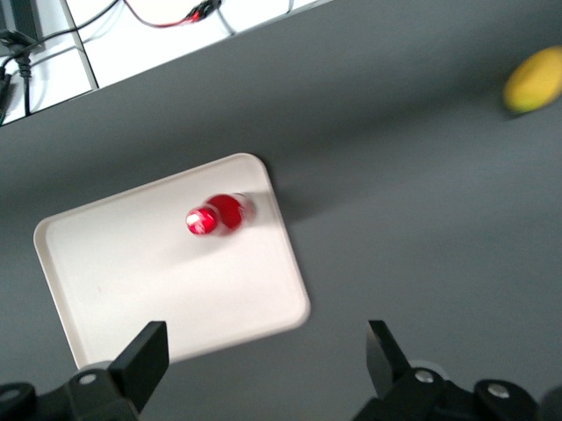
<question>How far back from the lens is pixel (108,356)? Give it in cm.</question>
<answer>About 51.9 cm from the camera.</answer>
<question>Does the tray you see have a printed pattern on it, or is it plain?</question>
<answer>The tray is plain, with no printed pattern.</answer>
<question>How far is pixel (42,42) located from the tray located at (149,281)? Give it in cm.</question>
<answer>My estimate is 41.2 cm.</answer>
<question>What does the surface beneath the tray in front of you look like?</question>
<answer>It is a flat, plain grey surface.</answer>
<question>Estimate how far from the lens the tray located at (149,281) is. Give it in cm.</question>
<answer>It's 50.8 cm away.</answer>
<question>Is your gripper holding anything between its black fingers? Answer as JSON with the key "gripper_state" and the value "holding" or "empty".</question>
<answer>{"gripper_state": "empty"}</answer>
